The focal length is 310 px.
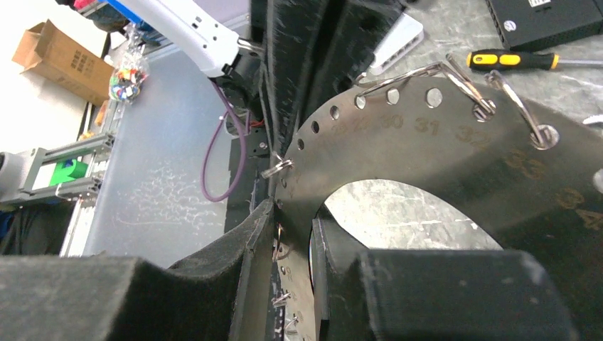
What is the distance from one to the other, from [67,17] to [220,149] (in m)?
2.850

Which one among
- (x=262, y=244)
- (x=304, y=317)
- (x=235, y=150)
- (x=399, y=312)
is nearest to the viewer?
(x=399, y=312)

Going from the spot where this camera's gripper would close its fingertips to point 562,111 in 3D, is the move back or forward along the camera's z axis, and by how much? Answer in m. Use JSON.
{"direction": "forward", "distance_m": 0.228}

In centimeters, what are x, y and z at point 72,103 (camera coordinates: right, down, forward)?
(-184.3, -51.6, 239.5)

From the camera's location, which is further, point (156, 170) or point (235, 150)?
point (156, 170)

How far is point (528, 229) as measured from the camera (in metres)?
0.073

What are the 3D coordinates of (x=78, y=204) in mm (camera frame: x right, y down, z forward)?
(-554, 87, 740)

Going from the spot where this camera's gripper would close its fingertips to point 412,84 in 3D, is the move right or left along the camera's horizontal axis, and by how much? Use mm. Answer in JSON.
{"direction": "right", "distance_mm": 35}

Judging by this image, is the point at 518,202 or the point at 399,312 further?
the point at 518,202

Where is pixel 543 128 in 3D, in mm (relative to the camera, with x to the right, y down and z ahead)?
(53, -9, 69)

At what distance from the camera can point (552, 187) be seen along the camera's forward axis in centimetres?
6.9

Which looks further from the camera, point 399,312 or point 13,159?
point 13,159

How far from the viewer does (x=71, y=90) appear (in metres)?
2.352

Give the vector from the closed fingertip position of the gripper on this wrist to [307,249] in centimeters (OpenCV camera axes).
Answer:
(0.6, 1.5, -2.0)

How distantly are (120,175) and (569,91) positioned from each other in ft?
2.732

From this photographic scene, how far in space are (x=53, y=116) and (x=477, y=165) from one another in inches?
115.21

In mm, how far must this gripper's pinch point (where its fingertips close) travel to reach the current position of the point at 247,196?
391

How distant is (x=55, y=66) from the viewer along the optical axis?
2.120 meters

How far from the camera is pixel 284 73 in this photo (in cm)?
14.2

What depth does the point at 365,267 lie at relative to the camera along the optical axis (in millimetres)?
38

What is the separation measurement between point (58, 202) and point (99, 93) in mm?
1976

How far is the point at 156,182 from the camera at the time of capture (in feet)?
2.111

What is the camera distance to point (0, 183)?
2.588 ft

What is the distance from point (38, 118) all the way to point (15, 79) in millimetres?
271

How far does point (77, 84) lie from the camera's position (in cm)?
228.1

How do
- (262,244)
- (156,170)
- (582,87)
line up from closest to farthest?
(262,244), (582,87), (156,170)

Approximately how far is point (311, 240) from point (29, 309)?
0.331ft
